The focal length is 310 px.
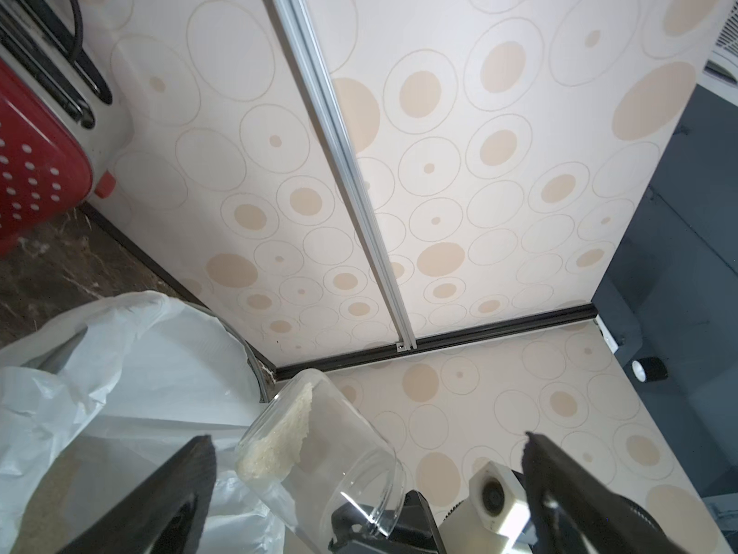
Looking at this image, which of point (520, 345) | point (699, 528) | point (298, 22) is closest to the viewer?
point (298, 22)

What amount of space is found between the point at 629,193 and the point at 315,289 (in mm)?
666

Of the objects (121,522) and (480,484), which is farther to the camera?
(480,484)

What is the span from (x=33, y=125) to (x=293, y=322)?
618 mm

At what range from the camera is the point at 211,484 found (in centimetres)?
9.0

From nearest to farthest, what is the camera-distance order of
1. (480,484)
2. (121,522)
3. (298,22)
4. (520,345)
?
(121,522) < (480,484) < (298,22) < (520,345)

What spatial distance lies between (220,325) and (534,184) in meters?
0.555

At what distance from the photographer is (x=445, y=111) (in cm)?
46.0

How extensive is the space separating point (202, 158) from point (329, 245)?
10.41 inches

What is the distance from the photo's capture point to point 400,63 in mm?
408

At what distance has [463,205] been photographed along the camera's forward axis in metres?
0.590

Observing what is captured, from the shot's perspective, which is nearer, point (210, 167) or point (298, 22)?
point (298, 22)

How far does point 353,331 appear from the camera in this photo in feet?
2.899

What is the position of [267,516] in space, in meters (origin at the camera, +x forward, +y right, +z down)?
(0.310, -0.102, 0.226)

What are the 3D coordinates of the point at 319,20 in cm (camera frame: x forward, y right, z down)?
(36.8, -5.9, -28.7)

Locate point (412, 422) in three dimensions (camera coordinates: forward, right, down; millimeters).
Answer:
(833, 116, 368)

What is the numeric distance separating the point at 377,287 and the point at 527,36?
0.508 meters

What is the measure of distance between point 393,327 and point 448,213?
1.266ft

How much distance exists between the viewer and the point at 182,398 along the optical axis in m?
0.351

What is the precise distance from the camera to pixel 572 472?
7.4cm

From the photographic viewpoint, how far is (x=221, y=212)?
0.563 metres

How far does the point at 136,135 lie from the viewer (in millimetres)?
454

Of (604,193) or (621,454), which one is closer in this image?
(604,193)
